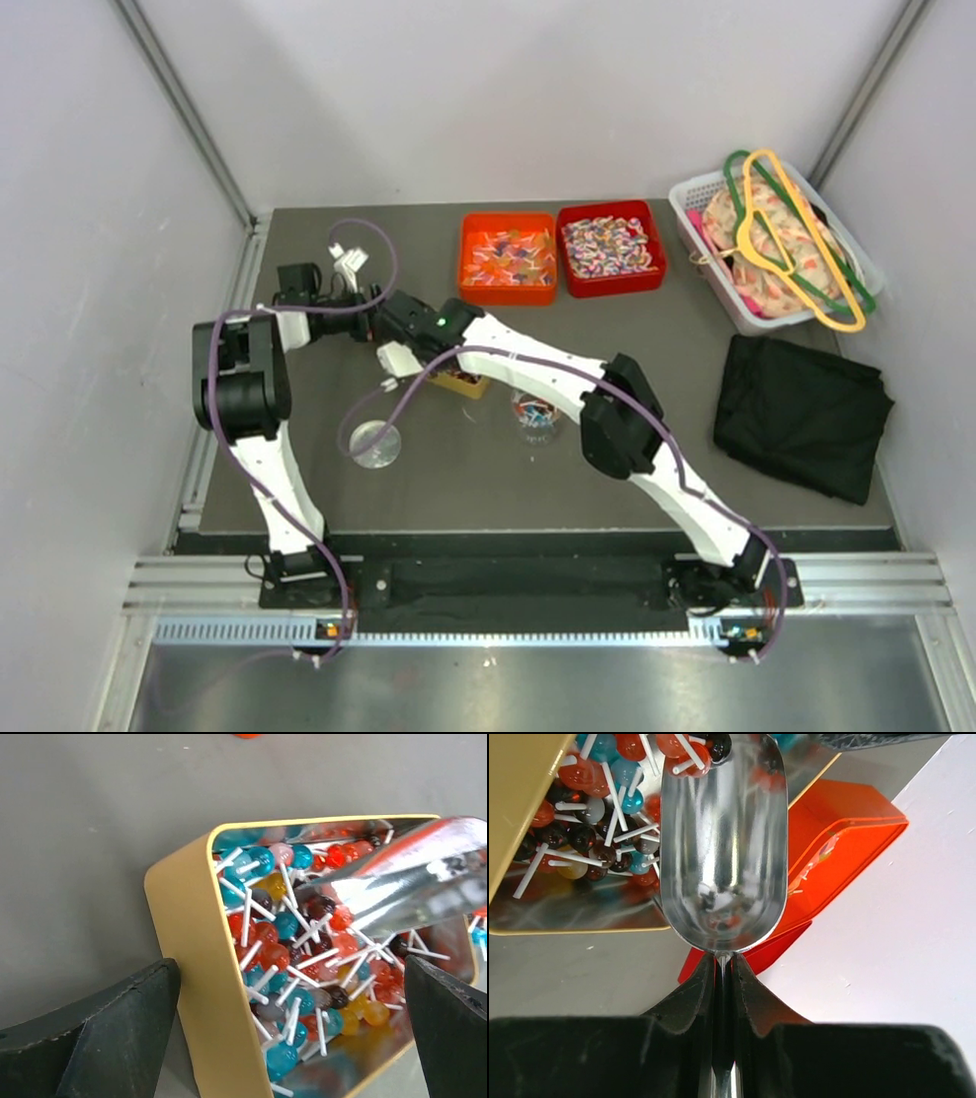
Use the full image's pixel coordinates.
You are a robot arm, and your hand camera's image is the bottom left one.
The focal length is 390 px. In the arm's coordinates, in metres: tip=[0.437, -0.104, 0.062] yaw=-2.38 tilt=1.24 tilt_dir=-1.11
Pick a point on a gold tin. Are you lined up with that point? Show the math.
Gold tin: pixel (185, 1007)
Spot straight below the gripper: (254, 973)
Error right in the image ≈ -0.025 m
Error up in the image ≈ -0.015 m
Image right, in the arm's axes = (cos(yaw), sin(yaw)) = (cos(-2.38), sin(-2.38)) = (-0.724, -0.690)
Image up, in the arm's axes = (-sin(yaw), cos(yaw)) = (0.690, -0.724)
Move = error right × image right + error up × image up = -0.025 × (-0.724, -0.690) + (-0.015) × (0.690, -0.724) = (0.008, 0.028) m
New position = tip + move = (0.437, -0.104) + (0.008, 0.028) = (0.445, -0.076) m
Length of the move = √(0.008² + 0.028²) = 0.029 m
Lined up (within 0.02 m)? 0.029 ≥ 0.02, so no
